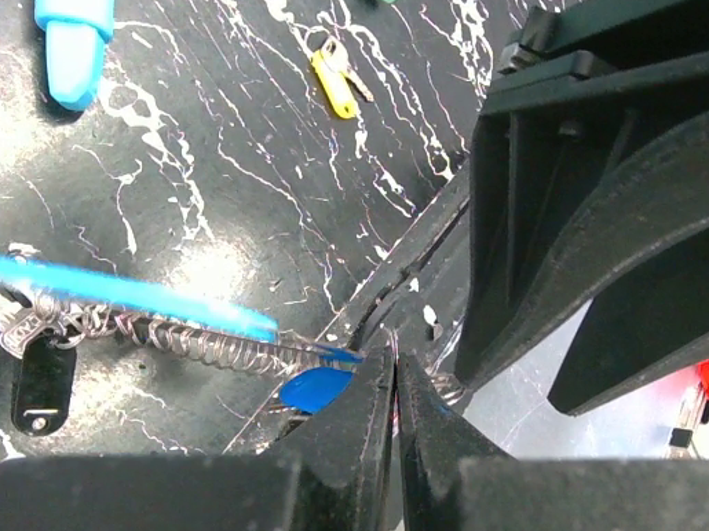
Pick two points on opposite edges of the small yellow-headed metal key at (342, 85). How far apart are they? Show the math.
Actual span ≈ 5.0 cm
Opposite edges: (321, 48), (359, 112)
Apparent span = √((359 − 321)² + (112 − 48)²) = 74 px
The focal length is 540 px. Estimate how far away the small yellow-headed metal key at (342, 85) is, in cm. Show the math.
Distance from the camera = focal length × actual span ÷ apparent span = 540 × 5.0 ÷ 74 = 36.5 cm
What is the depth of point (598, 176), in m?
0.119
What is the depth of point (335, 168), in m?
0.378
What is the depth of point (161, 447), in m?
0.291
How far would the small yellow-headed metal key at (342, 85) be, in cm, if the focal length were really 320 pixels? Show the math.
Distance from the camera = focal length × actual span ÷ apparent span = 320 × 5.0 ÷ 74 = 21.6 cm
